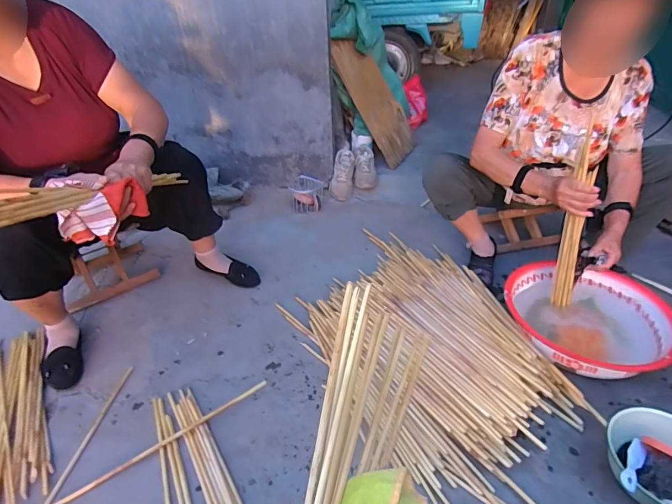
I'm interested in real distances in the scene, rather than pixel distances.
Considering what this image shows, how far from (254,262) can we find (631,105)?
3.638 ft

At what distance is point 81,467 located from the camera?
802mm

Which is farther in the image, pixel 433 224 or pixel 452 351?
pixel 433 224

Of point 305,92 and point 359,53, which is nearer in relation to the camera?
point 305,92

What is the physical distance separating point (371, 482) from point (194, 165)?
872mm

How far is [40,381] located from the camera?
95.0 centimetres

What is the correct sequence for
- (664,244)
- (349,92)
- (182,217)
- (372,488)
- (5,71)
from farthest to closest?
1. (349,92)
2. (664,244)
3. (182,217)
4. (5,71)
5. (372,488)

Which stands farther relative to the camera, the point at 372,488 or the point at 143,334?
the point at 143,334

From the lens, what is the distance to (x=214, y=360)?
40.25 inches

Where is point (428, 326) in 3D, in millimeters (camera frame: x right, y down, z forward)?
(228, 186, 996)

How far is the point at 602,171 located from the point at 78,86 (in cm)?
129.8

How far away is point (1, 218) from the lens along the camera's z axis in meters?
0.521

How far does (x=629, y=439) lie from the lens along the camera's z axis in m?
0.779

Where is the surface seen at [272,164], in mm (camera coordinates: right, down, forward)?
(-271, -371, 1698)

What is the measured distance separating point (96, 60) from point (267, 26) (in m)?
0.676

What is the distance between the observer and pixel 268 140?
162.1 centimetres

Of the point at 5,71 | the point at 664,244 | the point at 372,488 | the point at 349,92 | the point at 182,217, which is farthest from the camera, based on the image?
the point at 349,92

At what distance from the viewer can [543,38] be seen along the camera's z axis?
0.971m

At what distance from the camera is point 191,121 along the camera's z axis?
1.602 meters

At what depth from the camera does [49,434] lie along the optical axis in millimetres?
860

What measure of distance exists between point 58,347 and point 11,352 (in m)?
0.152

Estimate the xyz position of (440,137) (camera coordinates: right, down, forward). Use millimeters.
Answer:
(512, -563, 1993)

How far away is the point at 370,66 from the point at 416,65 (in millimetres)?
629
